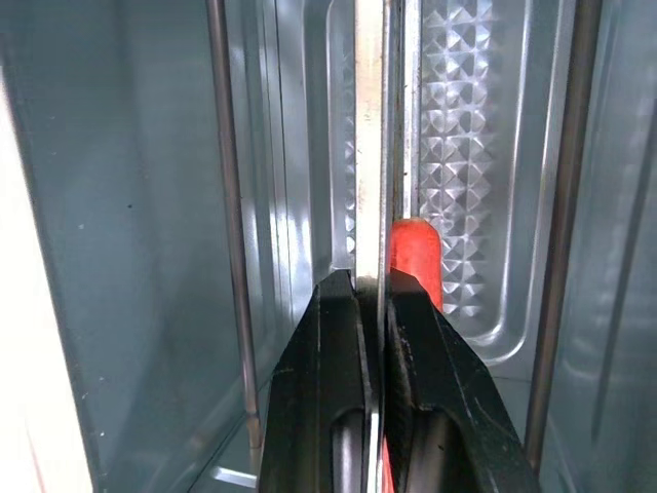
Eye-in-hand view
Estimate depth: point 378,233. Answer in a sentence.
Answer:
I'd say 0.075 m.
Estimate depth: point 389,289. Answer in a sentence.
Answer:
I'd say 0.075 m.
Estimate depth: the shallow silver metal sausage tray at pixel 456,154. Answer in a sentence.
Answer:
I'd say 0.290 m.
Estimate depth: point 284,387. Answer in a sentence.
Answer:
I'd say 0.062 m.
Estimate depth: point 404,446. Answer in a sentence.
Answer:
I'd say 0.063 m.
